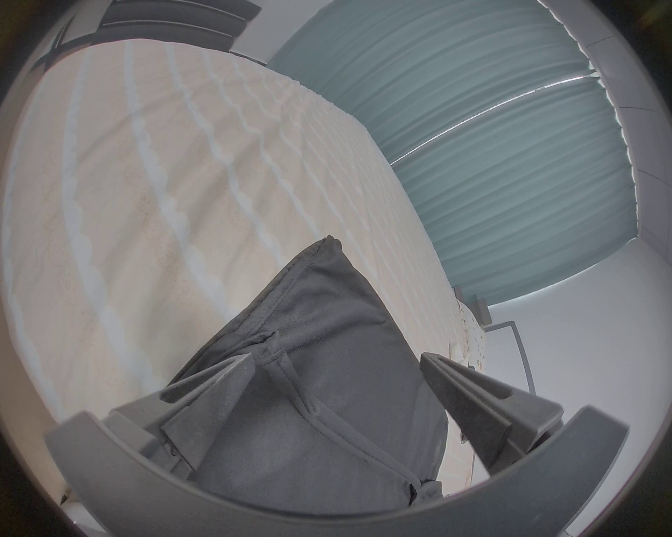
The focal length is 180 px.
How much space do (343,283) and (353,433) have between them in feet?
0.612

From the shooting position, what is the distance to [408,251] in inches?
23.38

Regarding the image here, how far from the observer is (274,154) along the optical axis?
0.235 meters

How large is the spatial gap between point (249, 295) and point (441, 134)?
1656 millimetres

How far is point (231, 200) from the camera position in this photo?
16.2 cm

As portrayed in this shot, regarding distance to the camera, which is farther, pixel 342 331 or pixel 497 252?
pixel 497 252

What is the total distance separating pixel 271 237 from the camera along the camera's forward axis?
187 millimetres

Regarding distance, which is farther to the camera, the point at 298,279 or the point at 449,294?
the point at 449,294

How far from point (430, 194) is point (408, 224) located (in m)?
0.858

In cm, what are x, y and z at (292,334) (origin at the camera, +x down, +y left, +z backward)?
(6.1, 4.0, -16.0)

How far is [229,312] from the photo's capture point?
5.15 inches

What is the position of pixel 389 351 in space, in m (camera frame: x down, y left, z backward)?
(0.135, -0.089, -0.275)

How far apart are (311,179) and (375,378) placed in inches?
12.76

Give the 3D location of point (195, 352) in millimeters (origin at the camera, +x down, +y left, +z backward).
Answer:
(59, 98, -101)

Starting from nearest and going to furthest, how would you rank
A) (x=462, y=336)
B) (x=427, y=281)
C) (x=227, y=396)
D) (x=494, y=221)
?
(x=227, y=396)
(x=427, y=281)
(x=462, y=336)
(x=494, y=221)

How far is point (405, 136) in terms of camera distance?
1196mm

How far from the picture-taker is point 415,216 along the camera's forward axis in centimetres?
103.5

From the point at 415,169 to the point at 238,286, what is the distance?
1.592 meters

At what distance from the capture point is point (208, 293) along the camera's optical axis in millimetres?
122

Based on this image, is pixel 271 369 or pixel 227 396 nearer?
pixel 227 396

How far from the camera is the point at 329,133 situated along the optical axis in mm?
449

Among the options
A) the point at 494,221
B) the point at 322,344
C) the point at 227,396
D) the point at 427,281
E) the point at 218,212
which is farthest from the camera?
the point at 494,221

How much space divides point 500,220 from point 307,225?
174.4cm
